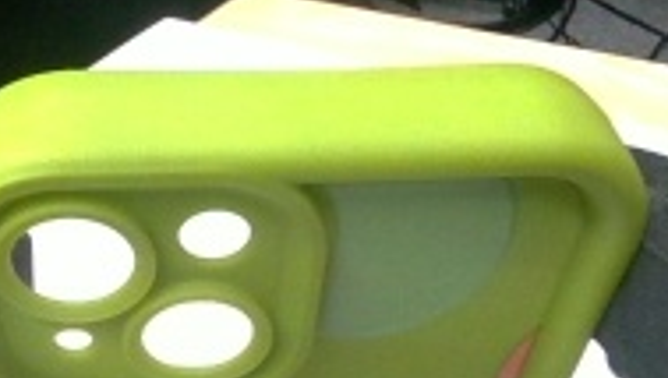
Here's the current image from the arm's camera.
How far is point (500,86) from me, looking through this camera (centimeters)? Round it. roughly 8 centimeters
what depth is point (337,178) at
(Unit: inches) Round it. roughly 3 inches
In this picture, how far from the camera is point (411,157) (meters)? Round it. roughly 0.07 meters
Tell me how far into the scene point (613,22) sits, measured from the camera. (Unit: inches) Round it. roughly 68 inches
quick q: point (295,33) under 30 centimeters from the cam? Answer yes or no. no
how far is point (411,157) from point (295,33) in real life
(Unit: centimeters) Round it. roughly 55 centimeters
